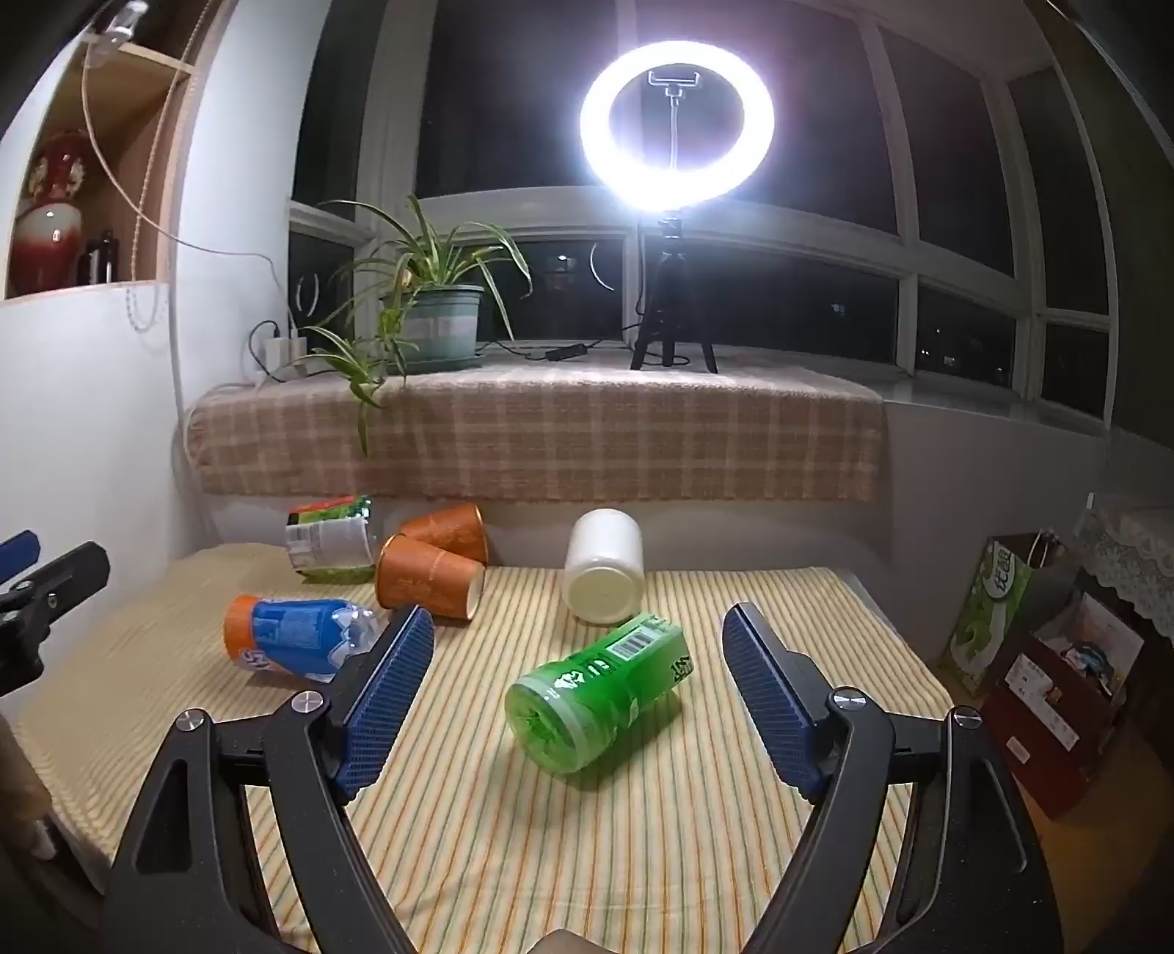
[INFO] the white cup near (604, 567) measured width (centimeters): 6.5
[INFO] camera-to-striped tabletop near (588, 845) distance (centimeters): 18.5
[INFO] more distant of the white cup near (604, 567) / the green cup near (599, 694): white cup
